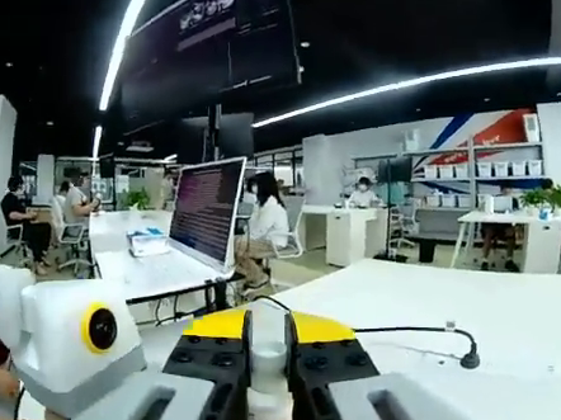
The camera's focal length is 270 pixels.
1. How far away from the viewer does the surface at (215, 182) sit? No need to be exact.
Around 25 in.
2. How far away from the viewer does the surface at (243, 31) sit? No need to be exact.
Around 19 in.
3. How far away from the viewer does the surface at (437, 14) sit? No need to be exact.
Around 76 in.
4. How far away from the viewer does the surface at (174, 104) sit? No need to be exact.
Around 24 in.
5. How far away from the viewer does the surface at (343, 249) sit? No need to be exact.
Around 134 in.
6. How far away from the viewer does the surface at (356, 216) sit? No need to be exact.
Around 133 in.
